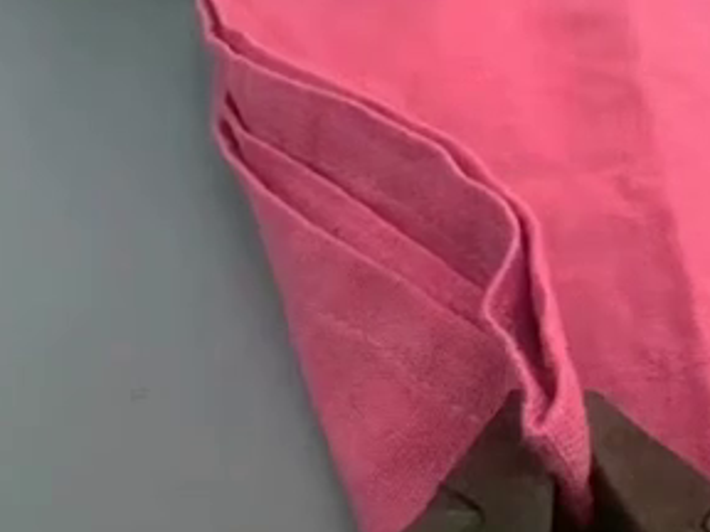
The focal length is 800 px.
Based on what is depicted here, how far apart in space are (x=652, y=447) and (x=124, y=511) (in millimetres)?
96

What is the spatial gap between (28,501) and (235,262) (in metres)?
0.059

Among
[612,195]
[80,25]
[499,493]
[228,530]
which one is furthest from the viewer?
[80,25]

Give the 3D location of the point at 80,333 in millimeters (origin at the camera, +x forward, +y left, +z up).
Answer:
(167, 52, -13)

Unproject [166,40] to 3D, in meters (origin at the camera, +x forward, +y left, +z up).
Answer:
(0.222, 0.048, 0.059)

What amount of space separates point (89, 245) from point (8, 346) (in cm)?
2.7

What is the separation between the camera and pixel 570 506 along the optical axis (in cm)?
8.2

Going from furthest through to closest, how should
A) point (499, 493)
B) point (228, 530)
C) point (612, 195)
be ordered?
point (612, 195), point (228, 530), point (499, 493)

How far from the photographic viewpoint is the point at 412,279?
0.162 meters

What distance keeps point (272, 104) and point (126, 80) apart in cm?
4.8

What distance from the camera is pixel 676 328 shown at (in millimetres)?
153

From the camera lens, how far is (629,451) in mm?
81

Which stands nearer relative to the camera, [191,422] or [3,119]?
[191,422]

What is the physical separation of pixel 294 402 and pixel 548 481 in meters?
0.084

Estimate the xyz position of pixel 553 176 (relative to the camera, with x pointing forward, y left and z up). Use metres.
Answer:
(0.182, -0.046, 0.021)

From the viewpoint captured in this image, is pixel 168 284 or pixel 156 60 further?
pixel 156 60

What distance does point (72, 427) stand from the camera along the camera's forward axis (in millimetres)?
154

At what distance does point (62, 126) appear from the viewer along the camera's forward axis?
204mm

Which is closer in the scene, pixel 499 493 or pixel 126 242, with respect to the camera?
pixel 499 493

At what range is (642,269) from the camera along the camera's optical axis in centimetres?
16.3

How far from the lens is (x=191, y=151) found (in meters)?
0.197

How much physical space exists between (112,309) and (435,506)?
0.114 metres

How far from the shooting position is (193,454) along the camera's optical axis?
149 millimetres
